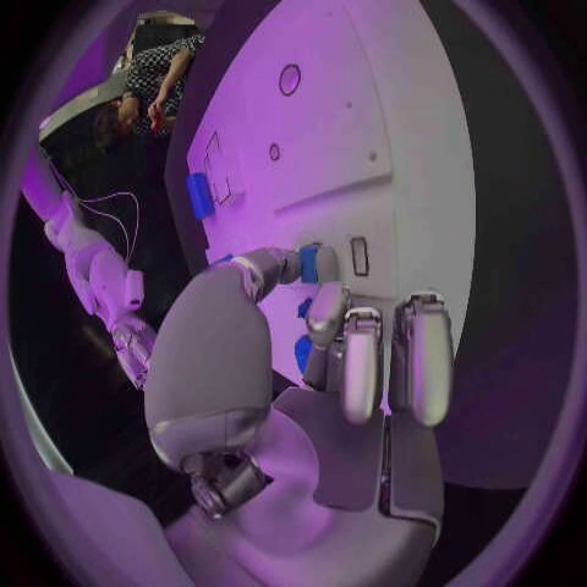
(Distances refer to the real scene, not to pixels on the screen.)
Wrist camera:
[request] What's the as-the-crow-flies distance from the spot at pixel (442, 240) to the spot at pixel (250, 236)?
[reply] It's about 19 cm.
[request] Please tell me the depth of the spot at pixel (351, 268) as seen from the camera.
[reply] The depth is 12 cm.
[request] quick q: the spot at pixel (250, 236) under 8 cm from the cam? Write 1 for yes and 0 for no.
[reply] 0
